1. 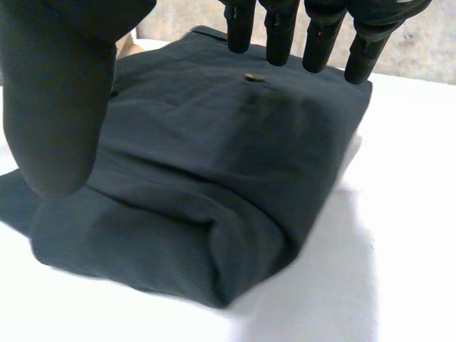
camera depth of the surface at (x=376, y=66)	23.7 in.
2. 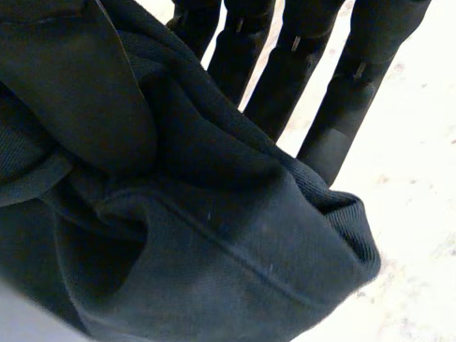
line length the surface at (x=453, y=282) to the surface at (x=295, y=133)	12.9 in.
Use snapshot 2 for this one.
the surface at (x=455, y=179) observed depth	23.0 in.
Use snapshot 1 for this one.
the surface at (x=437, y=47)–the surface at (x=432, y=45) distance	0.4 in.
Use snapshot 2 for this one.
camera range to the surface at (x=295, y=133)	24.2 in.
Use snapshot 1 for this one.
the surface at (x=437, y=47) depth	21.0 in.
